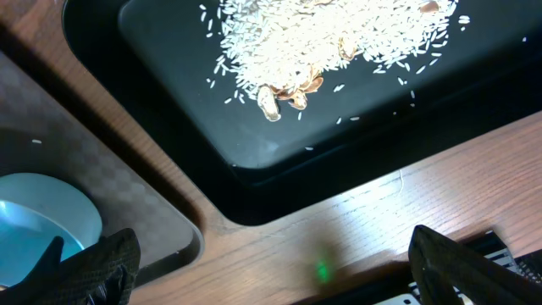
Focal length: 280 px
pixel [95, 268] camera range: 73 millimeters
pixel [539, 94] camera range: 169 millimeters
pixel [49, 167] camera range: 239 millimeters
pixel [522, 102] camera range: 171 millimeters
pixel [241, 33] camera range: 176 millimeters
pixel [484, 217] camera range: 268 millimeters
